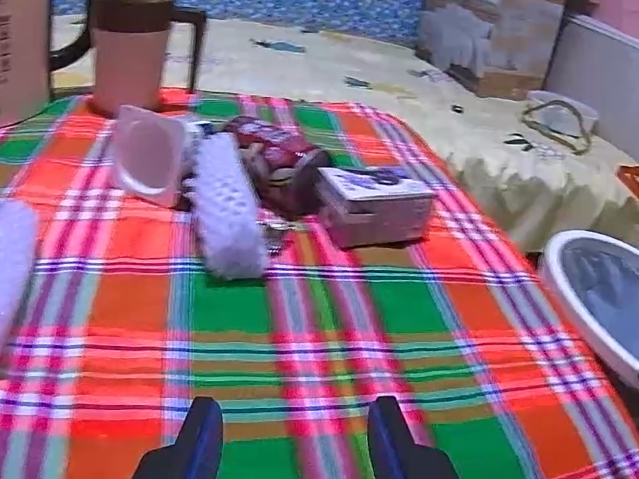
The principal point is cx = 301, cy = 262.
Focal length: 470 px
Give the 3D coordinates of the brown lid relative to the camera origin, in centimetres, with the axis convention x forward, y left, z up.
Answer: 36.8, 15.3, 25.7
